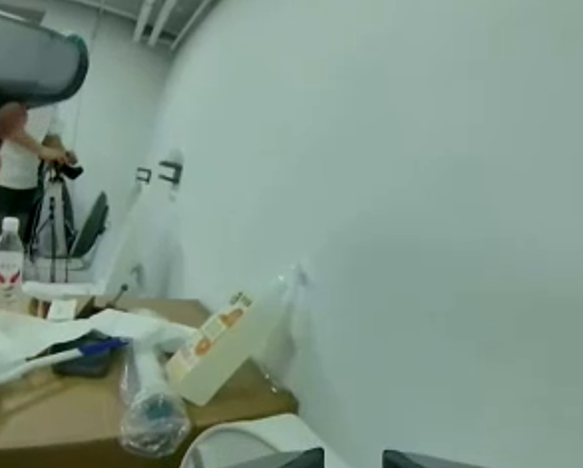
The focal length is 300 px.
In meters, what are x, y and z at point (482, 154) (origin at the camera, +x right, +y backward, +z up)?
(0.229, -0.331, 0.110)

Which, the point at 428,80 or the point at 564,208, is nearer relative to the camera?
the point at 564,208

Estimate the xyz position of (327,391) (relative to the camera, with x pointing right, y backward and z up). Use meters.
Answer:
(0.052, -0.442, -0.254)

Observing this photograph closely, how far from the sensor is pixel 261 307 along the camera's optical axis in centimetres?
49.4

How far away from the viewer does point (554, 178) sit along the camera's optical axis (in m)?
0.253

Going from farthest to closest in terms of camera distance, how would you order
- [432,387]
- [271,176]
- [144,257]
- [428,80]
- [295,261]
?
1. [144,257]
2. [271,176]
3. [295,261]
4. [428,80]
5. [432,387]

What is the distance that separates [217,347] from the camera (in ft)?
1.514

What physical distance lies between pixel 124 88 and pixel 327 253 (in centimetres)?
329.3

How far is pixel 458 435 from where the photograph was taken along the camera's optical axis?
254mm

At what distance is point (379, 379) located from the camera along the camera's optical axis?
368 mm

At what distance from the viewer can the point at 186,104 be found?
1902 mm

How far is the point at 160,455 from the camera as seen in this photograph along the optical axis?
327 mm

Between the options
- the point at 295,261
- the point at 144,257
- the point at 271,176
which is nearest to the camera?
the point at 295,261

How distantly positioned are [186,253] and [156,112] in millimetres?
2439

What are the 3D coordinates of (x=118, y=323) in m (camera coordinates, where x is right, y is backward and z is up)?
(-0.326, -0.522, -0.149)

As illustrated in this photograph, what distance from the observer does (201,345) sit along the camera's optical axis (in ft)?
1.551

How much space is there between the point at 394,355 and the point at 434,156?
0.280 metres

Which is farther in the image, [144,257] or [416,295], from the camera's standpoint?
[144,257]

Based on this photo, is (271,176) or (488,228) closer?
(488,228)

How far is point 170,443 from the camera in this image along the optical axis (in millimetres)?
335

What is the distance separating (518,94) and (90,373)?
76.8 cm

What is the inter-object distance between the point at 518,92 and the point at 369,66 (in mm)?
311

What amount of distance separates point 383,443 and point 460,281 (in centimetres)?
24.7
